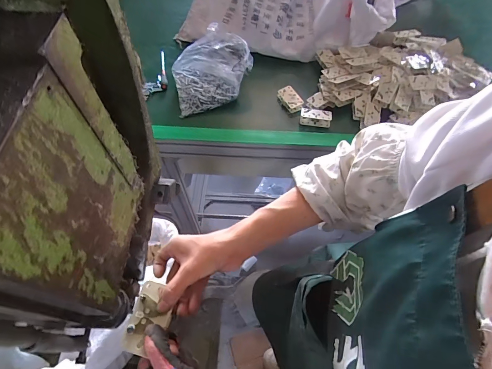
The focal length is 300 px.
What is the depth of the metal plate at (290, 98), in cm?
80.7
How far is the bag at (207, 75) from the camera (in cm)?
81.4
